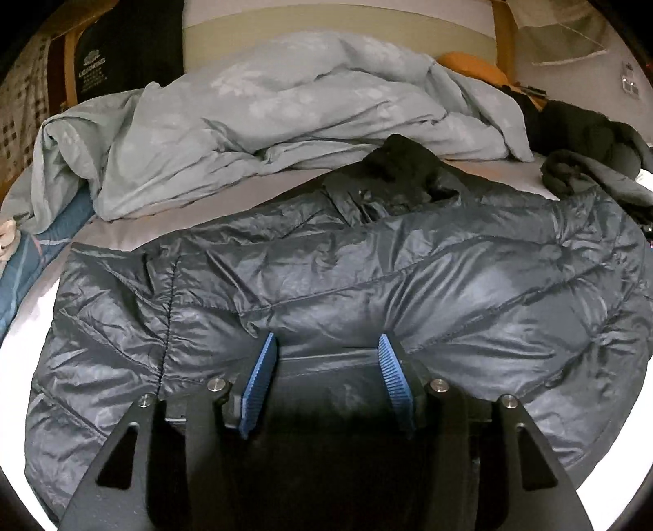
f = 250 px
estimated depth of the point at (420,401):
2.9 inches
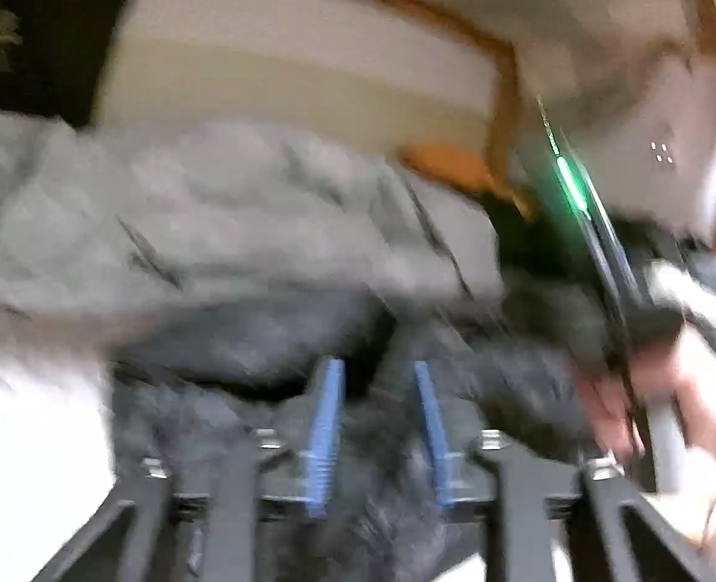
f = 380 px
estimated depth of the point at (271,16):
36.2 inches
